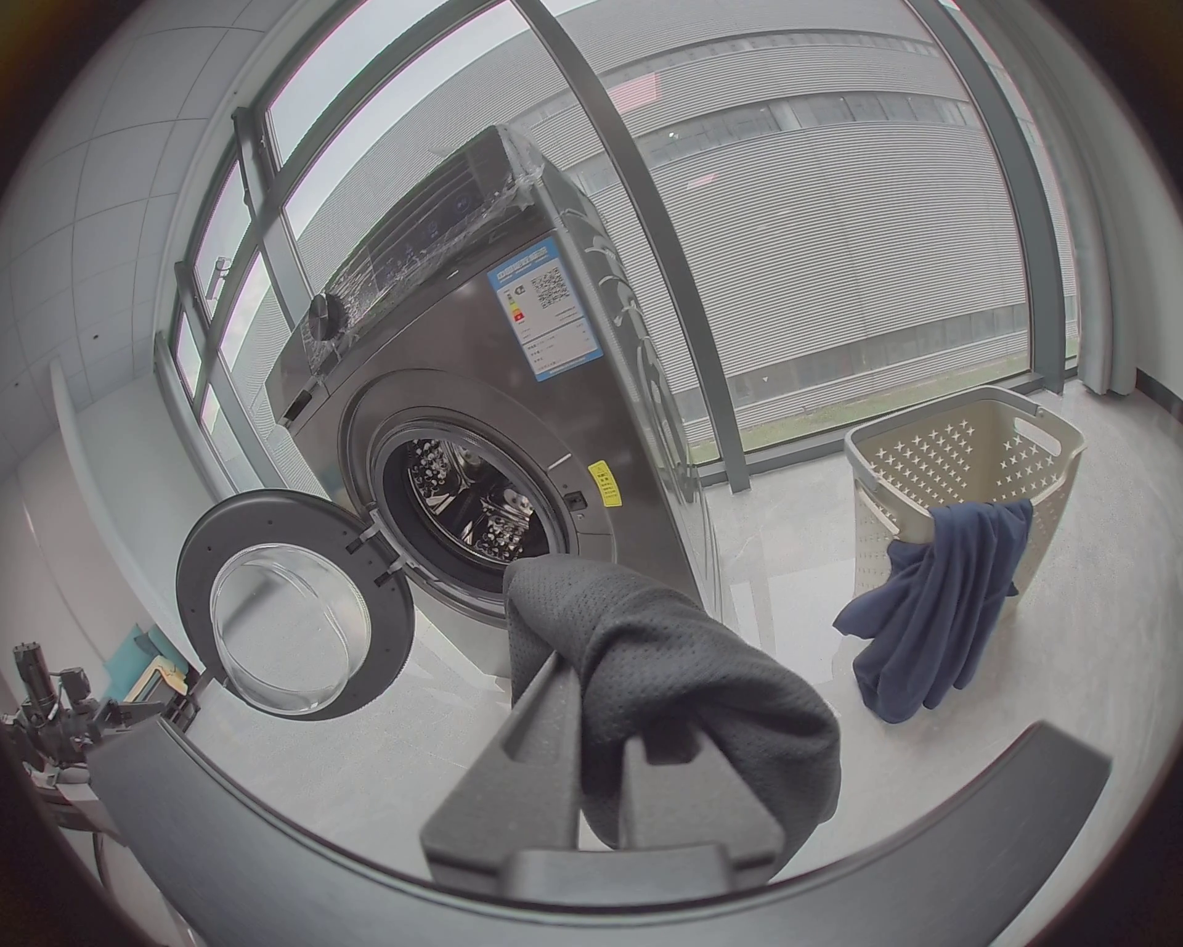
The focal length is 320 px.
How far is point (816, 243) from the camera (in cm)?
68.9
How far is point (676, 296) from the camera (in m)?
0.77
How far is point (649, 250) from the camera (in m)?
0.77
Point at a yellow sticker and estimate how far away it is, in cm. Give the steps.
Location: (601, 471)
Opposite edges: (596, 461), (616, 506)
Apparent span = sqrt((616 - 596)^2 + (506 - 461)^2) = 49 px
Actual span: about 5.2 cm
Depth = focal length * actual span / apparent span = 320 * 5.2 / 49 = 34.0 cm
